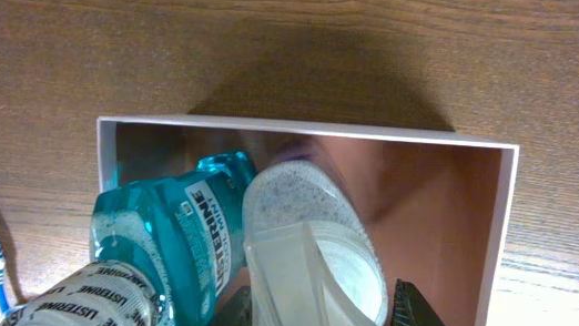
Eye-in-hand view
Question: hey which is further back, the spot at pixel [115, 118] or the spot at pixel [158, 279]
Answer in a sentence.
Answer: The spot at pixel [115, 118] lies farther out.

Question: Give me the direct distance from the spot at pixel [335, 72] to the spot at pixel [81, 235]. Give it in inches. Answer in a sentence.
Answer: I get 9.3 inches.

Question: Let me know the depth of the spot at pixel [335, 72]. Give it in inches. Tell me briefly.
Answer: Looks like 9.6 inches.

